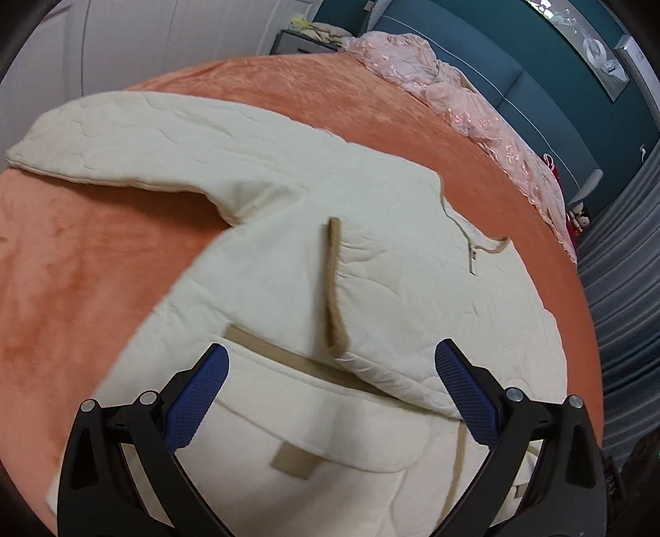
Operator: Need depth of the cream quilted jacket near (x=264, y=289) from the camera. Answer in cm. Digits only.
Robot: 15.9
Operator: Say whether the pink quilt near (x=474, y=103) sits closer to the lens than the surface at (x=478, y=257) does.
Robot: no
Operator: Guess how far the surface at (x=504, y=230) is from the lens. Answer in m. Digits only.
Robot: 0.483
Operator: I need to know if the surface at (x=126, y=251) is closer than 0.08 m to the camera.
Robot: no
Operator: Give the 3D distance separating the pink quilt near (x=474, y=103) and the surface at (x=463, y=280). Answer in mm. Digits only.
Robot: 1154
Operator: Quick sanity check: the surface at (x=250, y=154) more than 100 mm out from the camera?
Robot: yes
